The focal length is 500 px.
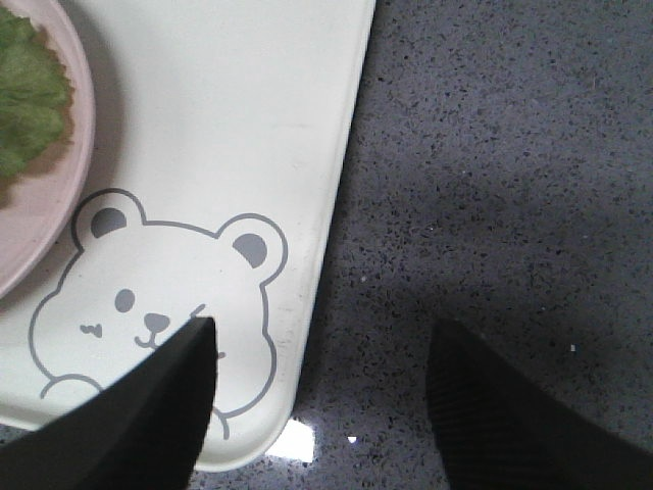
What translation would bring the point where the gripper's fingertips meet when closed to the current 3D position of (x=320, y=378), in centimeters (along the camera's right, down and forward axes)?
(-0.2, 3.5, 9.9)

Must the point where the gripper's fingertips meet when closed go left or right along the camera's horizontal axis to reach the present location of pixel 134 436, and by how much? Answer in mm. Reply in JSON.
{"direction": "left", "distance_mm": 26}

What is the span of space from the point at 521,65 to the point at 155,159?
18.4 cm

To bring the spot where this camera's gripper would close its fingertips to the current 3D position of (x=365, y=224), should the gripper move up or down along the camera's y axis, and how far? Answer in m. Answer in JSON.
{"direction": "up", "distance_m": 0.032}

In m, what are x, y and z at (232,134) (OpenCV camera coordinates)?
(-0.045, -0.045, 0.248)

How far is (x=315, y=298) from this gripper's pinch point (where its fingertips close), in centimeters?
10.3

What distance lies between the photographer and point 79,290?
0.223m

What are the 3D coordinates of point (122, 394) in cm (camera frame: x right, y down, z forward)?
(-3.3, 2.7, 8.3)

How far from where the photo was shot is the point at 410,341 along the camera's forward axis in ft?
0.723

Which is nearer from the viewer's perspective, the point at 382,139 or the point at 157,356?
the point at 157,356

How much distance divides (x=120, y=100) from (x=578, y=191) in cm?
22.3

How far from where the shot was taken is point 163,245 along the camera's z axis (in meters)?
0.225

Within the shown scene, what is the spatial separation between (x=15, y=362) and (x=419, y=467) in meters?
0.176

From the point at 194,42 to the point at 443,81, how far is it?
126 millimetres

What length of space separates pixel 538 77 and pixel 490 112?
2.9 cm

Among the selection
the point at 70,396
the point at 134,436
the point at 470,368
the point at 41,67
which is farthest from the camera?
the point at 41,67

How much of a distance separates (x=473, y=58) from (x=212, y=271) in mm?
162

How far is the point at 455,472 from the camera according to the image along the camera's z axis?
101mm

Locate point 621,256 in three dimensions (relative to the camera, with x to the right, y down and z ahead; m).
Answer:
(0.134, 0.013, 0.231)

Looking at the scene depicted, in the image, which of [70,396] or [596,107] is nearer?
[70,396]

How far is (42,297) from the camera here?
8.77 inches

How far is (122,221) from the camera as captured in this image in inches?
8.92

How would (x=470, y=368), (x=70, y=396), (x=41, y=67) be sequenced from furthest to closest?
(x=41, y=67) → (x=70, y=396) → (x=470, y=368)

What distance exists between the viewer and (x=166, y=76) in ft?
0.835

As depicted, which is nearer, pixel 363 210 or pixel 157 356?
pixel 157 356

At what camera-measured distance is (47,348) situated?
22.0 centimetres

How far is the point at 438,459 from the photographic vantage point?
21.1 cm
